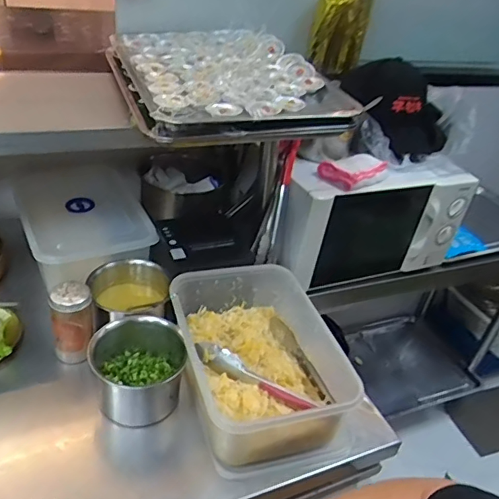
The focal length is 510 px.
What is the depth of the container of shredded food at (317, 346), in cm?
77.9
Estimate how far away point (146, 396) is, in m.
0.683
